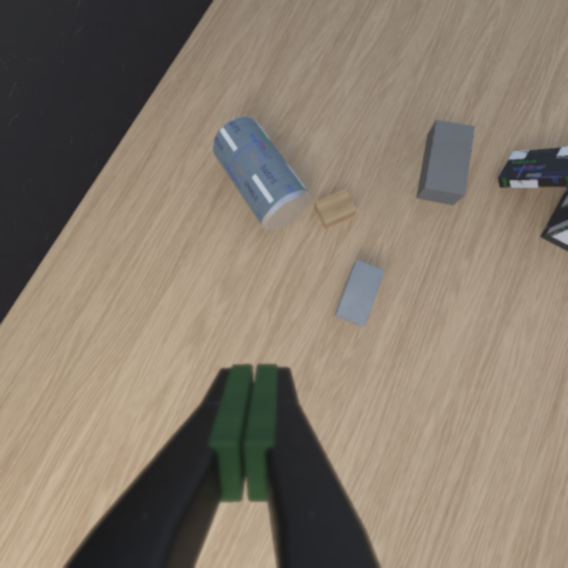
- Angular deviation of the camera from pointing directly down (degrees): 12
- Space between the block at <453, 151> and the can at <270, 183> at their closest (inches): 5.4
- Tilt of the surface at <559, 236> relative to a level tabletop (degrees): 90
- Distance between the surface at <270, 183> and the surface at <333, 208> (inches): 3.5
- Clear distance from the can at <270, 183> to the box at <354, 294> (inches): 3.4
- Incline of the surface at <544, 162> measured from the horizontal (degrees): 44
